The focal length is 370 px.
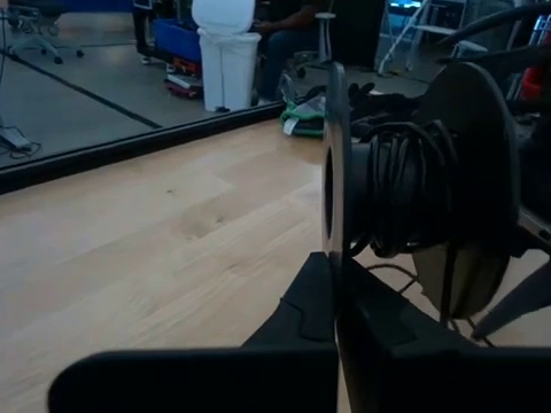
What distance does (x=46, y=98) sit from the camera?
2976 mm

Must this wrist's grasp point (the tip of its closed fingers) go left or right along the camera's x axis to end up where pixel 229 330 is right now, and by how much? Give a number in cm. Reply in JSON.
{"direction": "left", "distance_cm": 4.8}

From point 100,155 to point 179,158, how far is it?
8.2 cm

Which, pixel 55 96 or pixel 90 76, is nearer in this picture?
pixel 55 96

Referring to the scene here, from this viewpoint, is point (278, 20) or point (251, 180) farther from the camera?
point (278, 20)

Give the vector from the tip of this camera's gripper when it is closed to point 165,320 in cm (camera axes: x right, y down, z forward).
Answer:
(-8.8, 5.3, 13.3)

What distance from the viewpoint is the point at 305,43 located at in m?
2.748

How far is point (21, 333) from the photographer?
8.95 inches

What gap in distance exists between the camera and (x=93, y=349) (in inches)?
8.69

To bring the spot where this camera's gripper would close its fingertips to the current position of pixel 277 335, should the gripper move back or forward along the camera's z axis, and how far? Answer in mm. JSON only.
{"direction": "back", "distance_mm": 46}

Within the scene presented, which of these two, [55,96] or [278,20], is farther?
[55,96]

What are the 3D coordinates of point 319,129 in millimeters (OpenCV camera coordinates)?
(63, -109, 524)

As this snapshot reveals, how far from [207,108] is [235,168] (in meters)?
2.714

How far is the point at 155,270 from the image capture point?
28.0cm

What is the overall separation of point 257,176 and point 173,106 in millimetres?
2858

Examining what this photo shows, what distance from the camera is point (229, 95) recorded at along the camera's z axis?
2.871 m

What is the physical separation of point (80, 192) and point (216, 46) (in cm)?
258.8

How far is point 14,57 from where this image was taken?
3771mm

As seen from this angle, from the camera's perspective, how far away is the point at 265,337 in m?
0.061

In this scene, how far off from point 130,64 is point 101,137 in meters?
1.981

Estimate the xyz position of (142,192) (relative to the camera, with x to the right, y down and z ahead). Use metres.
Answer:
(-0.129, -0.014, 0.374)

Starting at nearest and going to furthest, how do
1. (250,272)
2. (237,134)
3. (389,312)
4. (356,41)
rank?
(389,312) < (250,272) < (237,134) < (356,41)

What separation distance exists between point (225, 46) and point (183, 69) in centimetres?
88.3

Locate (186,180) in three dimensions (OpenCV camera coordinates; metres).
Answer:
(-0.093, -0.027, 0.399)

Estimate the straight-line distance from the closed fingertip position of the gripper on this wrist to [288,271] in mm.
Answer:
183

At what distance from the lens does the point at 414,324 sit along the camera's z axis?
64 mm

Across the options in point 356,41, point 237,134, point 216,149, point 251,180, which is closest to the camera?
point 251,180
